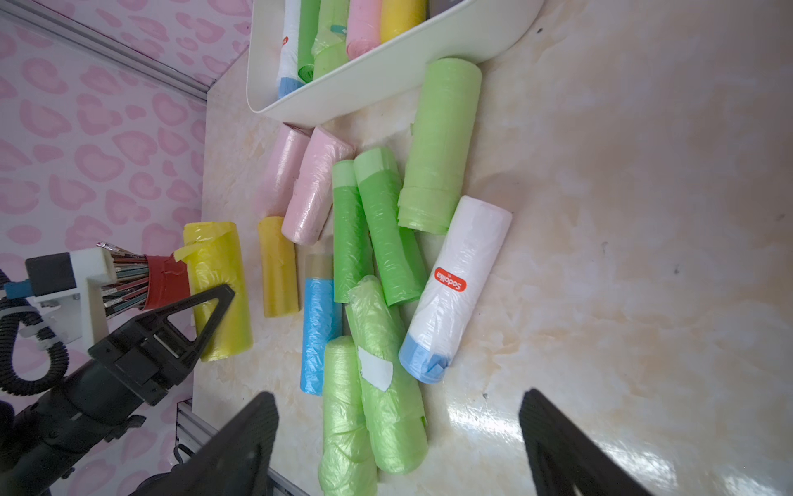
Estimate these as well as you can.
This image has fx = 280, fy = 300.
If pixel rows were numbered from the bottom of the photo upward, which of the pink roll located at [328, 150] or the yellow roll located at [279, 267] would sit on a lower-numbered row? the yellow roll
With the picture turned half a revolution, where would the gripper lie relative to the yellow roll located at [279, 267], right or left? left
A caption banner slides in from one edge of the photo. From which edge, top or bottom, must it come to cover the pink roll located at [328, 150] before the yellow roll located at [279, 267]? top
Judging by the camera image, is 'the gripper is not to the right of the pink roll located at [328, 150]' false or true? false
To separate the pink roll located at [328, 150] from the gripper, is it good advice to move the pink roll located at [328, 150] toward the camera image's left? yes
